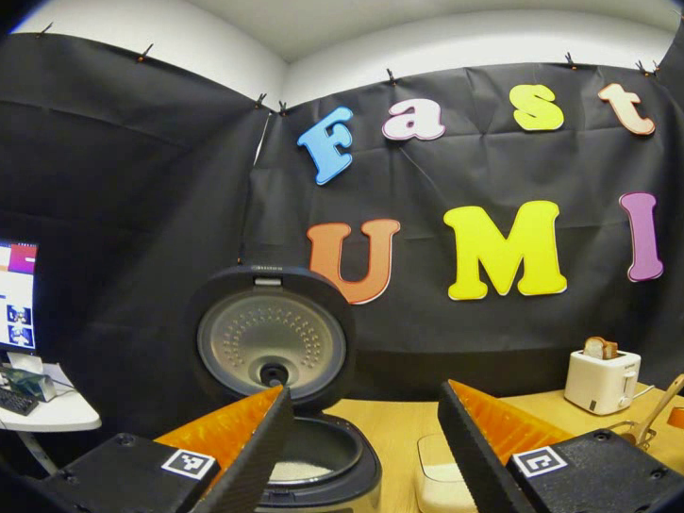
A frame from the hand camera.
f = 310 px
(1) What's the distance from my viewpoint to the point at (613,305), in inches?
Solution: Roughly 21.5 inches
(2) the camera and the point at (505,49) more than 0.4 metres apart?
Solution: Yes
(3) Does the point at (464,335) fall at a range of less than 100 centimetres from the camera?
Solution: Yes
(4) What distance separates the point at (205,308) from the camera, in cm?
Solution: Roughly 31.9 centimetres
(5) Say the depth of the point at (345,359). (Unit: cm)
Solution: Roughly 37.2 centimetres
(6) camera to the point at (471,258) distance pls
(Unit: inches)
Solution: Roughly 29.9 inches
